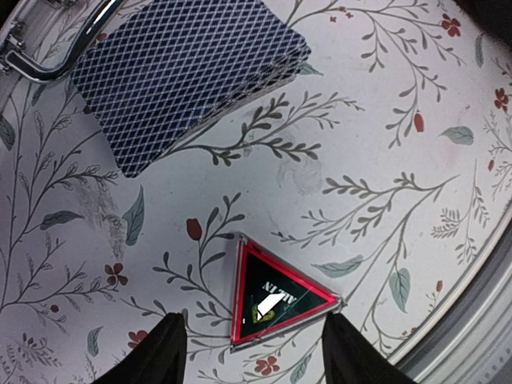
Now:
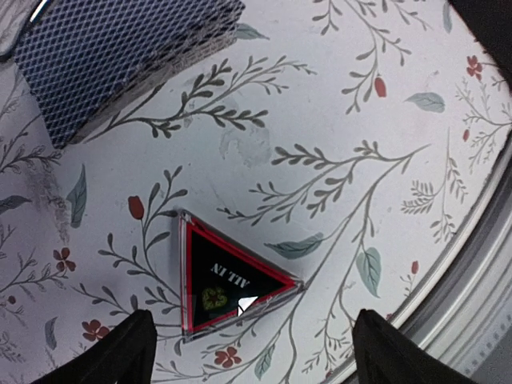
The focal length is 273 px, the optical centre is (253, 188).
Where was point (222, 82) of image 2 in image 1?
[279, 116]
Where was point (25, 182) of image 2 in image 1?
[77, 198]
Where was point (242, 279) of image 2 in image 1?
[290, 296]
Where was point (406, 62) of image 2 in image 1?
[441, 98]
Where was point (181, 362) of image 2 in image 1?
[222, 369]
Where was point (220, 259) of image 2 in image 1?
[272, 278]
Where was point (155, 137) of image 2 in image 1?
[215, 164]
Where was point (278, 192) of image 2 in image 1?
[327, 218]
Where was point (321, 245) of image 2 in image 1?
[360, 265]
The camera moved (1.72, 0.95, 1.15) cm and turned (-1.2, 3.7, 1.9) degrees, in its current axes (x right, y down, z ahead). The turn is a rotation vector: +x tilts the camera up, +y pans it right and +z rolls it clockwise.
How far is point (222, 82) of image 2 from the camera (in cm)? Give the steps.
Same point in image 1: (279, 116)
Lens distortion: too large to triangulate
Depth ~ 11.4 cm
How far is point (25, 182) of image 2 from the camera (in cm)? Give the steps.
Same point in image 1: (77, 198)
Lens distortion: too large to triangulate
Depth ~ 10.9 cm
